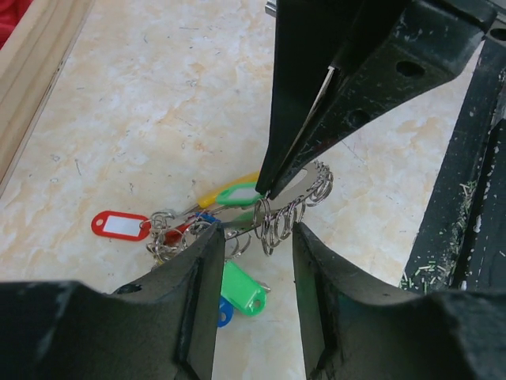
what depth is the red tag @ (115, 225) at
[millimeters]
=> 248 millimeters
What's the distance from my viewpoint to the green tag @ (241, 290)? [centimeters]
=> 21.2 centimeters
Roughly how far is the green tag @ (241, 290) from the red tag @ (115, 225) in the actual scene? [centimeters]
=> 11.8 centimeters
